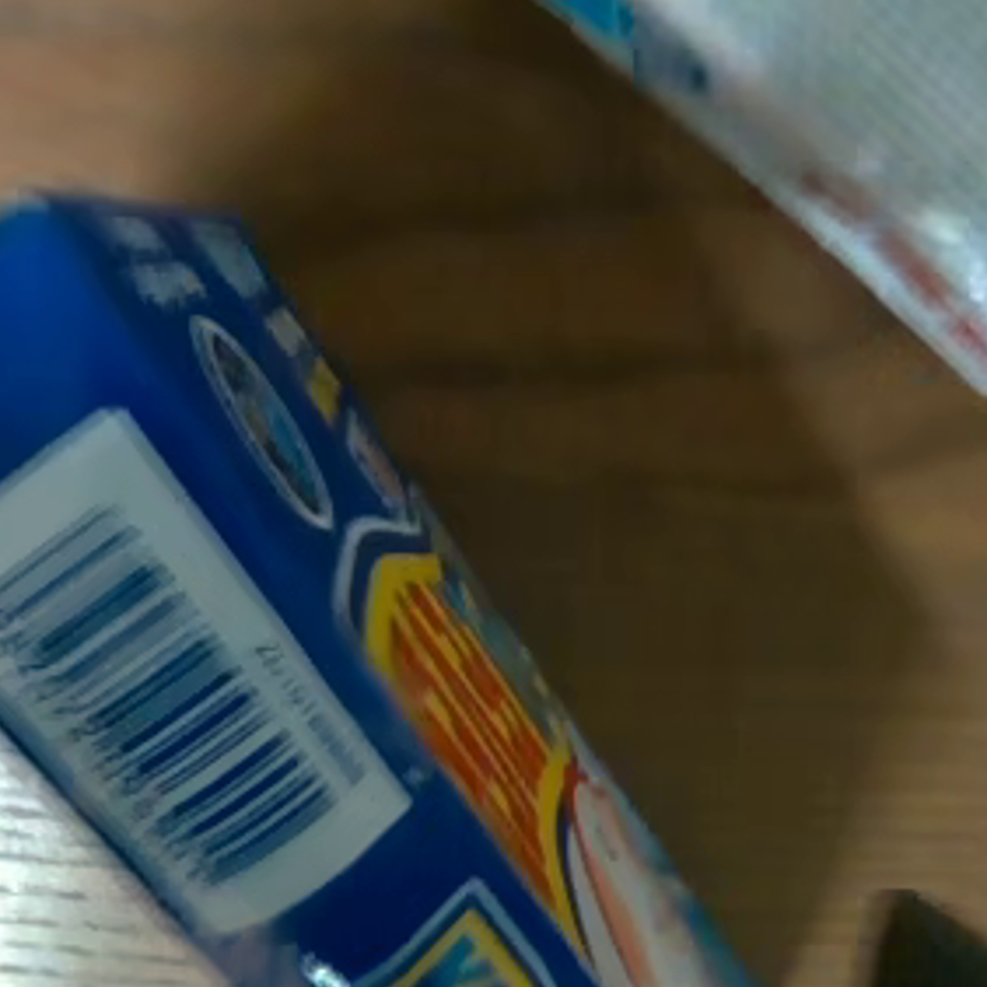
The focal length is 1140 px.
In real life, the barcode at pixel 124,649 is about 3.5 cm long.
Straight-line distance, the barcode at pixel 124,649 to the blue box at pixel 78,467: 1.2 cm.
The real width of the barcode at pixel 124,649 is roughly 1.8 cm.
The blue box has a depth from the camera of 7.3 cm.
